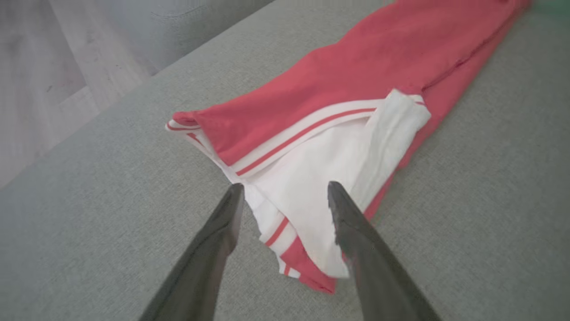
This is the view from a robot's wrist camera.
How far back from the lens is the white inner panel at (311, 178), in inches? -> 6.2 in.
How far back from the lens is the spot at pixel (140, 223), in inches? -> 7.0 in.
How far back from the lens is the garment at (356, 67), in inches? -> 7.5 in.
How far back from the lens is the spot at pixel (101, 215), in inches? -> 7.3 in.
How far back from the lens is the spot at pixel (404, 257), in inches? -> 5.8 in.
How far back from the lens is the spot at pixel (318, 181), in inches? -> 6.1 in.
